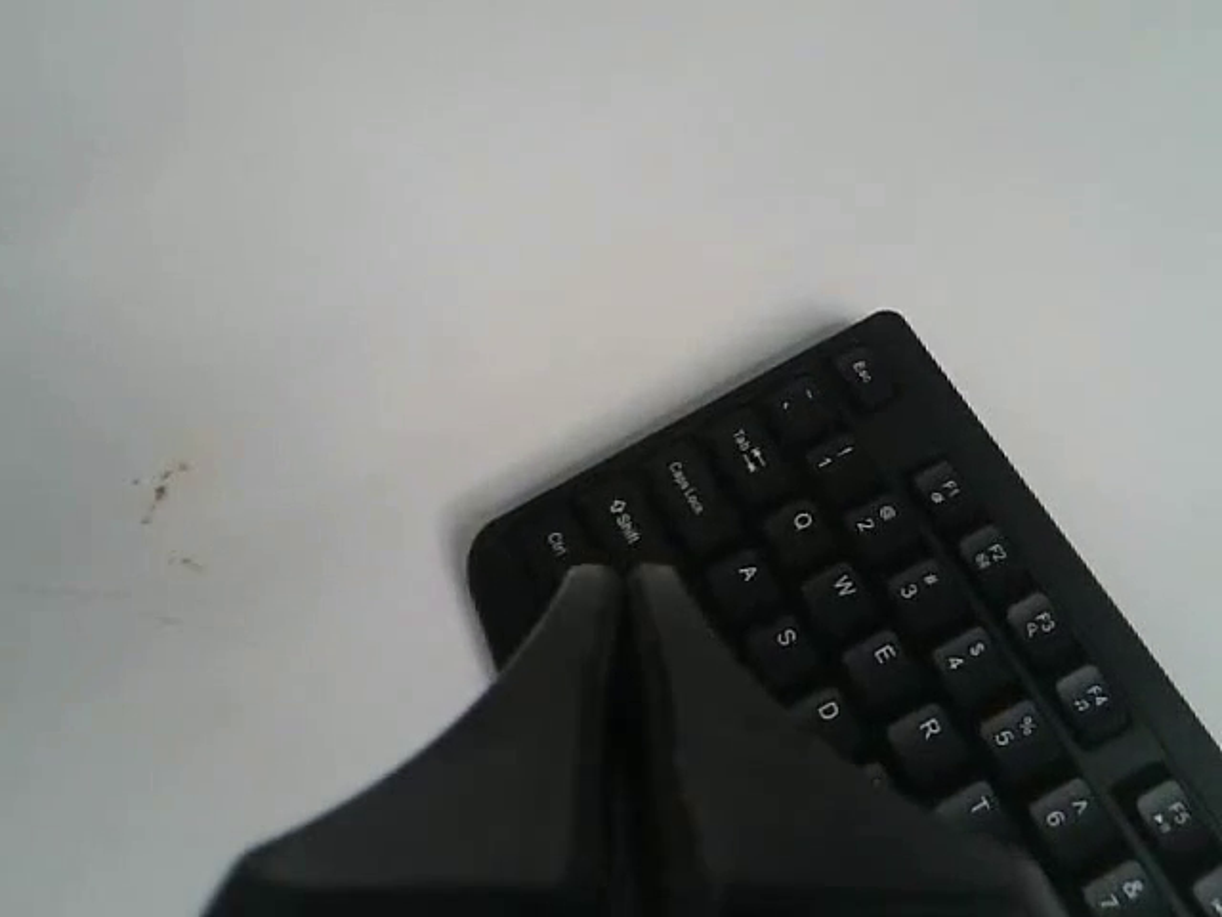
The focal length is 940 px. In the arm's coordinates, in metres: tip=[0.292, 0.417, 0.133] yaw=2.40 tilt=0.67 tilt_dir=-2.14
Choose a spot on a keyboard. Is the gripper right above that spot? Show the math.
Keyboard: at (850, 530)
Spot straight below the gripper: (672, 698)
Gap right in the image ~ 0.046 m
Gap up in the image ~ 0.041 m
Image right, in the arm's axes = (cos(yaw), sin(yaw)) = (cos(2.40), sin(2.40)) = (-0.737, 0.675)
Image up, in the arm's axes = (-sin(yaw), cos(yaw)) = (-0.675, -0.737)
Move = gap right * image right + gap up * image up = 0.046 * (-0.737, 0.675) + 0.041 * (-0.675, -0.737) = (-0.062, 0.001) m
Target = tip + move = (0.292, 0.417) + (-0.062, 0.001) = (0.230, 0.418) m
Length of the move = sqrt((-0.062)**2 + 0.001**2) = 0.062 m
Lined up (within 0.02 m)? 0.062 >= 0.02, so no
